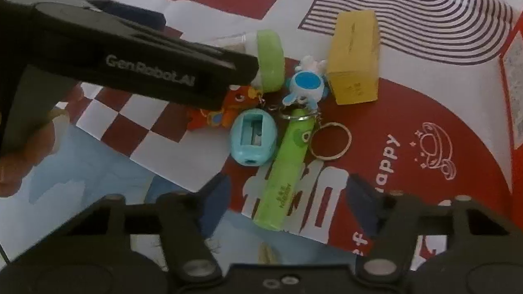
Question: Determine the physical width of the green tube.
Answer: ~18 millimeters

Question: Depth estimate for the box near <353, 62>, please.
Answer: ~202 millimeters

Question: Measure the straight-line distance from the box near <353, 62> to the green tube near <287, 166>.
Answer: ~81 millimeters

